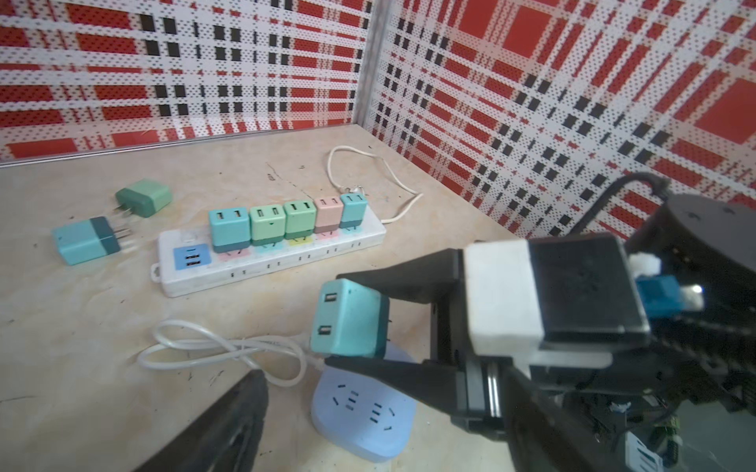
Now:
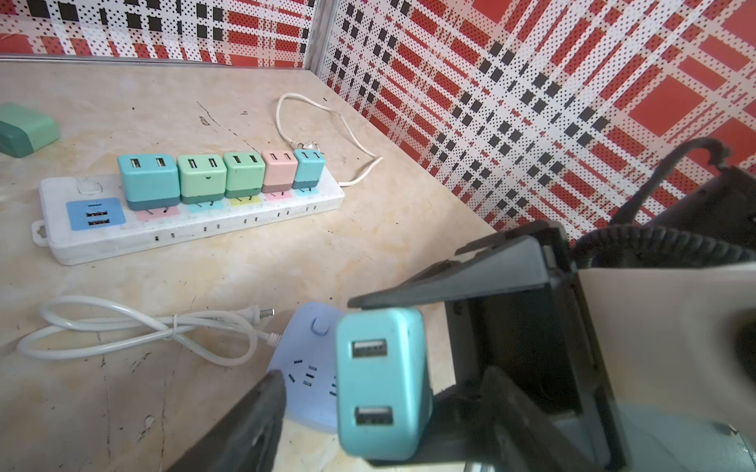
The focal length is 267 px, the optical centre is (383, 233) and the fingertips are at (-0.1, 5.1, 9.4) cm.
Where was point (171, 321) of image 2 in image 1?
[240, 344]
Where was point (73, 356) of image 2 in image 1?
[170, 368]
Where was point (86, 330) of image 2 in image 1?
[180, 348]
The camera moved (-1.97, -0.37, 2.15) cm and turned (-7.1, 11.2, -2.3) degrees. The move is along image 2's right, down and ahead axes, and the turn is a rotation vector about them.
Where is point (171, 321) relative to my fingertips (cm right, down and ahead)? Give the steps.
Match in image 1: (240, 344)
Lens distortion: small
With the camera's turn undone = (240, 344) rotated by (7.1, -11.2, 2.3) degrees = (168, 312)
Disparity in y = 312 - 321 = -9 px, too small to triangulate
Depth ~ 22.3 cm
Right of the camera ~ -17.9 cm
Down from the camera ~ 7.0 cm
Offset = (right, down, depth) - fingertips = (-17.9, 7.0, 22.3) - (-0.1, 5.1, 9.4) = (-17.8, 1.9, 12.9) cm
Between the fingers? no
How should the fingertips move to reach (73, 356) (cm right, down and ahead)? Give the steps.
Match in image 1: (170, 368)
Lens distortion: small, but non-square pixels can throw off triangulation
Depth ~ 18.4 cm
Right of the camera ~ -21.6 cm
Down from the camera ~ 8.0 cm
Offset = (right, down, depth) - fingertips = (-21.6, 8.0, 18.4) - (-0.1, 5.1, 9.4) = (-21.5, 2.9, 9.0) cm
Between the fingers? no
